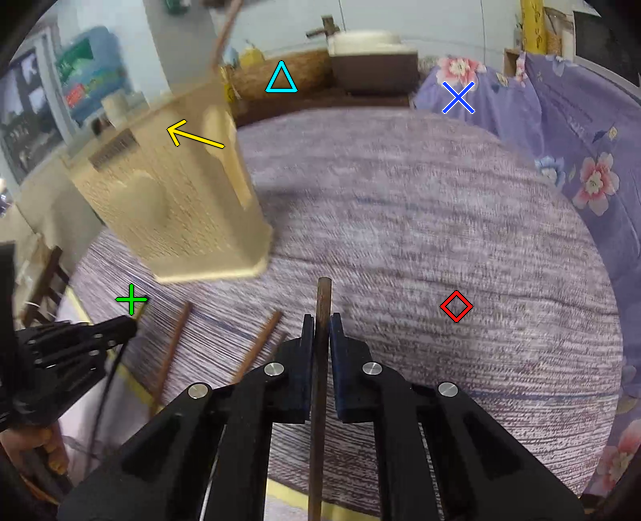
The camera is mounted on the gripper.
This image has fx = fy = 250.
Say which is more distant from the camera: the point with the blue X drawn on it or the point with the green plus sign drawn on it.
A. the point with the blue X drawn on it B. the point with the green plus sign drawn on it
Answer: A
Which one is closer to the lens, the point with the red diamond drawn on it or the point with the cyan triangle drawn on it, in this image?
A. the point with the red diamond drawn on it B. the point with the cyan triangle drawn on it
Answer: A
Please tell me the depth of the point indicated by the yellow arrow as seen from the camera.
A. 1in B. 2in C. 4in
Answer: C
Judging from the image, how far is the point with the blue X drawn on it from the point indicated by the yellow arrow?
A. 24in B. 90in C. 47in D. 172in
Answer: A
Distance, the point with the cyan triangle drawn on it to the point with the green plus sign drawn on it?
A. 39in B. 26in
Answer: B
